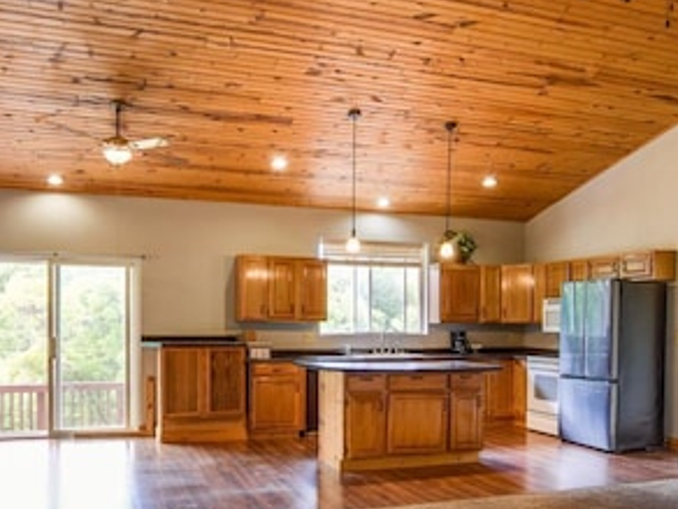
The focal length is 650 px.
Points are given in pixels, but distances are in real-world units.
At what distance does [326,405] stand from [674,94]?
174 inches

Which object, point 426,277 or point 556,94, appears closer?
point 556,94

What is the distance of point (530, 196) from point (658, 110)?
2.10 metres

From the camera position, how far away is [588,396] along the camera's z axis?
6742 mm

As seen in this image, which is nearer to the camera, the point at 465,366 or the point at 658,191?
the point at 465,366

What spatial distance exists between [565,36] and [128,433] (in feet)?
19.6

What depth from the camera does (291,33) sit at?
17.0ft

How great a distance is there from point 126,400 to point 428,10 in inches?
209

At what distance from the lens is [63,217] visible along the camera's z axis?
7.47 metres

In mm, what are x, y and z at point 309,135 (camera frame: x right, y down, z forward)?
(-292, -1149, 6703)

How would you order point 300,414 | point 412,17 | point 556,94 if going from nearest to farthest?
point 412,17, point 556,94, point 300,414

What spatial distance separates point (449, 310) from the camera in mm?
8648

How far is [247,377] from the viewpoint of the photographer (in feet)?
24.5

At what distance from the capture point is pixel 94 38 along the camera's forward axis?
497cm

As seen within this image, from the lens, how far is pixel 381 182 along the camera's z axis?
25.9 feet

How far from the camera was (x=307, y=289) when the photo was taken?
8.03 m

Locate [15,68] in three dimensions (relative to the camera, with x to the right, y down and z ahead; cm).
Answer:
(-253, -142, 526)

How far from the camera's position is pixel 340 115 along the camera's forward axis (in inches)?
250

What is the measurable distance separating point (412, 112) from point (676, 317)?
3.49m

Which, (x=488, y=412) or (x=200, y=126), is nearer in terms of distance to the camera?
(x=200, y=126)

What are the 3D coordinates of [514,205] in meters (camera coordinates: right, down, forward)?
(2.33, -0.61, 8.88)

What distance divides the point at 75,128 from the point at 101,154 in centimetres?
50

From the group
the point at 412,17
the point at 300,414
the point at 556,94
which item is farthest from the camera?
the point at 300,414
